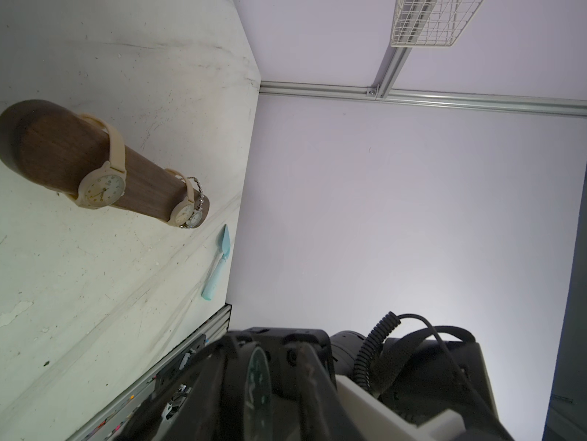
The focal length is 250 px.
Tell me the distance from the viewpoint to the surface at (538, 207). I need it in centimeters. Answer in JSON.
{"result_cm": 79.4}
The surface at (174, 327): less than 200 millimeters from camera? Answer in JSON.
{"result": false}
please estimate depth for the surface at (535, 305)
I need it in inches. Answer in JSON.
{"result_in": 31.0}
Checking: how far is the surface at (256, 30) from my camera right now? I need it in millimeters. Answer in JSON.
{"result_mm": 618}
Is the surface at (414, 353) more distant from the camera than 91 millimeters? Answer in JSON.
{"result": true}
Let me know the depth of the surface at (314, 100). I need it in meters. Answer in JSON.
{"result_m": 0.856}
